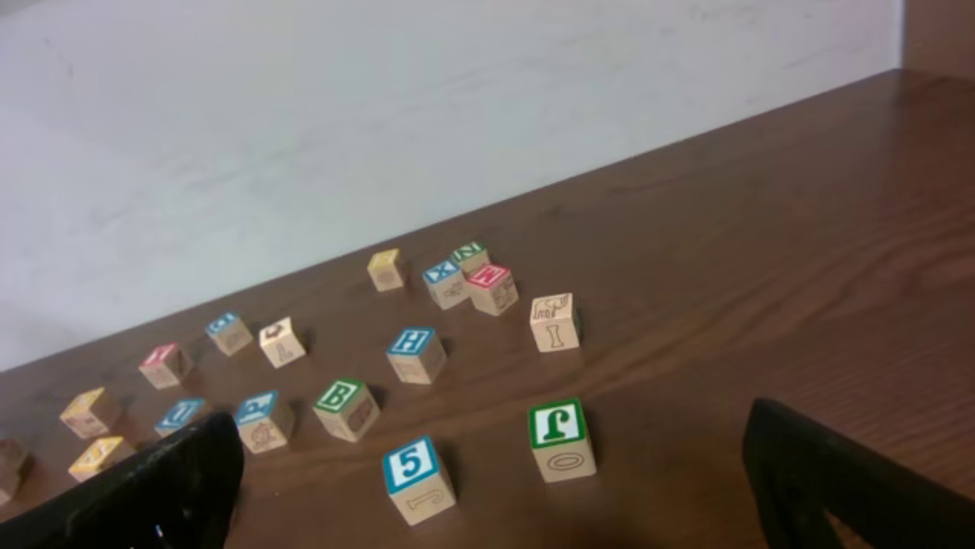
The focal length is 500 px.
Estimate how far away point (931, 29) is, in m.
0.556
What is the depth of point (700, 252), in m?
0.413
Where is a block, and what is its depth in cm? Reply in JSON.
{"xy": [418, 481], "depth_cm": 26.6}
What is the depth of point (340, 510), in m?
0.302
